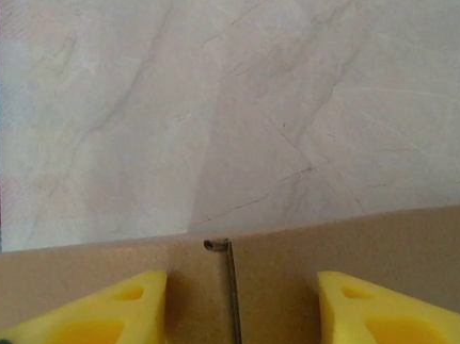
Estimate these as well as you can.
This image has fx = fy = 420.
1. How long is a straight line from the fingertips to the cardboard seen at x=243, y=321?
Roughly 1.3 cm.
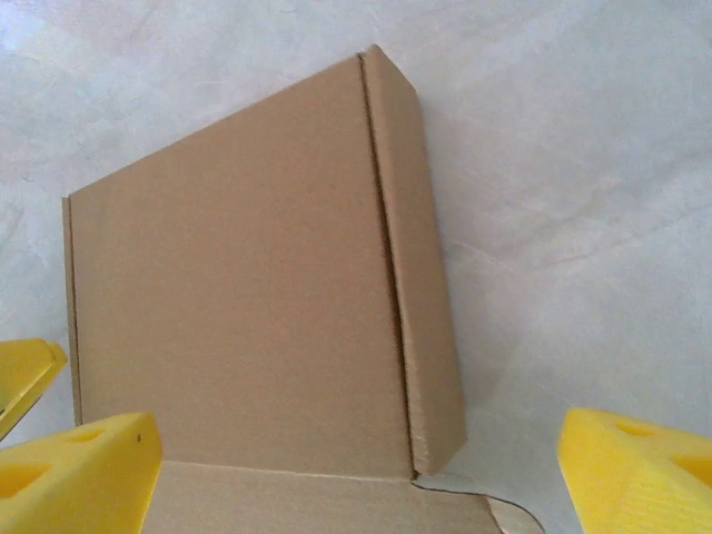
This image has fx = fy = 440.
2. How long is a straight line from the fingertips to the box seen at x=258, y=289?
Roughly 8.4 cm.
